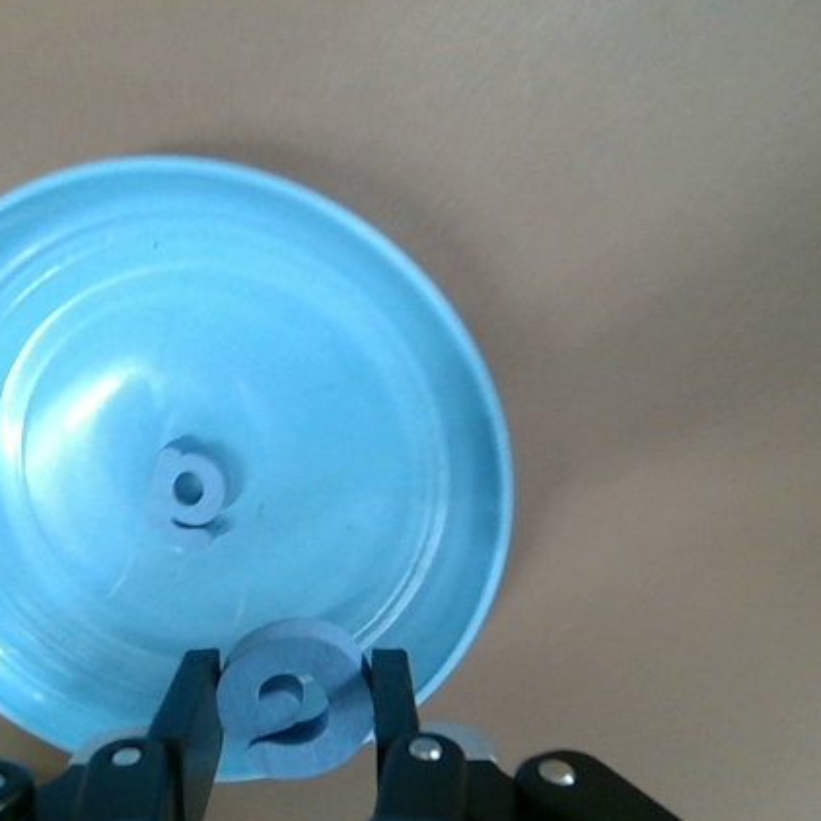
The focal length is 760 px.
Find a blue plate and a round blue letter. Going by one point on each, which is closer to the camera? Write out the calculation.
Blue plate: pixel (49, 335), depth ~ 23.6 cm
Round blue letter: pixel (290, 701), depth ~ 14.6 cm
Comparison: 14.6 < 23.6
Closer to the camera: round blue letter
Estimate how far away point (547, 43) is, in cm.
21.2
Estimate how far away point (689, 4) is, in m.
0.207
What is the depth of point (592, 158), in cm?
21.9
